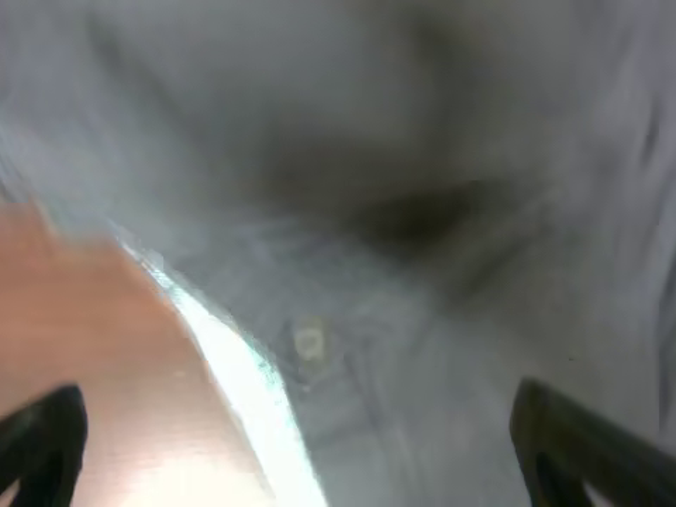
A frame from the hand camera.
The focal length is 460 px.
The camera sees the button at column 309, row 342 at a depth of 23.7 cm.
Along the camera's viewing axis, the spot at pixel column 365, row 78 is 25.6 cm out.
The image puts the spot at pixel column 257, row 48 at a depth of 25.3 cm.
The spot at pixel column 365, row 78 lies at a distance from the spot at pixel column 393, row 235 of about 9.0 cm.
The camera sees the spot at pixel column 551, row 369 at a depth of 24.5 cm.
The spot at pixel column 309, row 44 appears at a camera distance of 25.6 cm.
